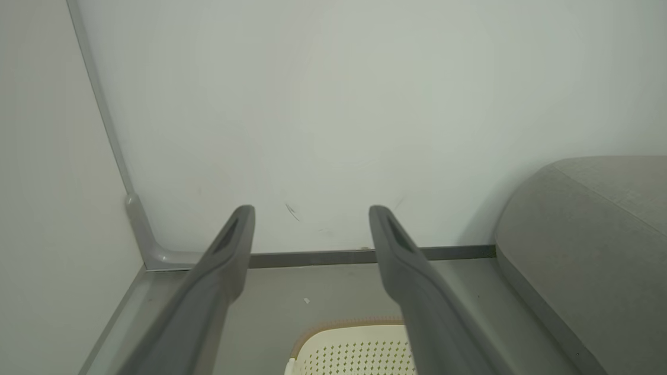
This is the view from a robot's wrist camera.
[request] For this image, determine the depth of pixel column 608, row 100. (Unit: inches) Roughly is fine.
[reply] Approx. 24 inches.
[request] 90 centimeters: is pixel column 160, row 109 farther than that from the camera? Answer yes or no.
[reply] No.
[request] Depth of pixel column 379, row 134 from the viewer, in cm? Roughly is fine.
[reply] Approx. 59 centimeters.
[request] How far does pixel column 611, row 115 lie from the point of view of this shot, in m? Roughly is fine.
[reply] Approx. 0.62 meters.
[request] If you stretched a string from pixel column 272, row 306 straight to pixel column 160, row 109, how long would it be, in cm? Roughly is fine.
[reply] Approx. 45 centimeters.
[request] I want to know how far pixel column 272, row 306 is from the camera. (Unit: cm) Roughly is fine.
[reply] Approx. 62 centimeters.
